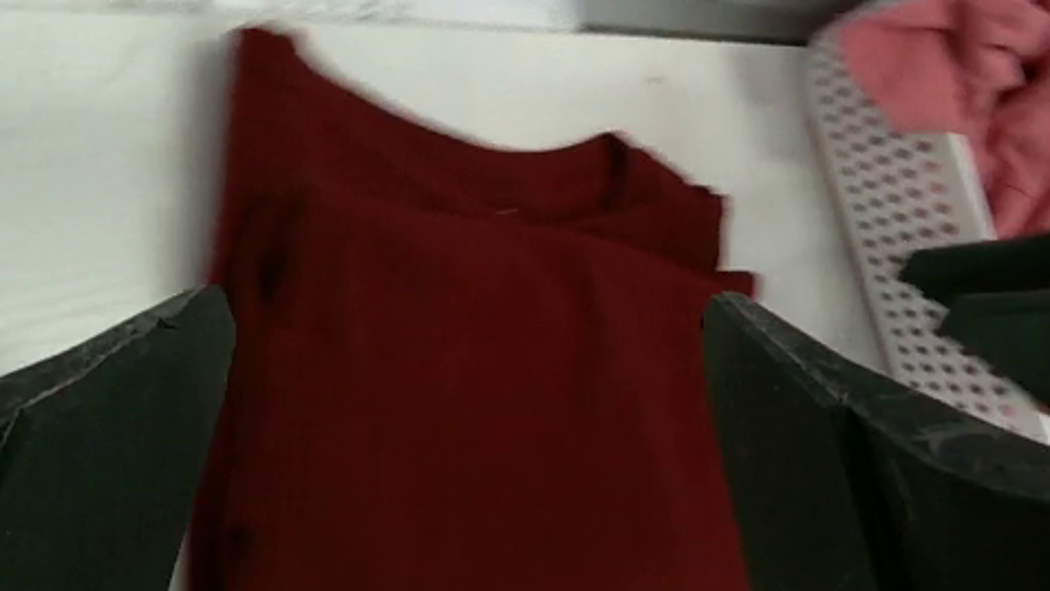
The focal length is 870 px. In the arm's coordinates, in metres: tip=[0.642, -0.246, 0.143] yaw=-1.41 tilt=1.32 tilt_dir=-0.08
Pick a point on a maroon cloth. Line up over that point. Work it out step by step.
Maroon cloth: at (462, 525)
Spot straight below the gripper: (169, 379)
Offset right in the image: about 0.095 m
Offset up in the image: about -0.038 m
Image right, in the arm's axes = (cos(yaw), sin(yaw)) = (cos(-1.41), sin(-1.41)) = (0.160, -0.987)
Image up, in the arm's axes = (-sin(yaw), cos(yaw)) = (0.987, 0.160)
Move = offset right * image right + offset up * image up = 0.095 * (0.160, -0.987) + (-0.038) * (0.987, 0.160) = (-0.022, -0.100) m
New position = tip + move = (0.642, -0.246) + (-0.022, -0.100) = (0.620, -0.346) m
Distance to move = sqrt((-0.022)^2 + (-0.100)^2) = 0.102 m
Lined up to begin with (within 0.02 m)? 0.102 >= 0.02, so no
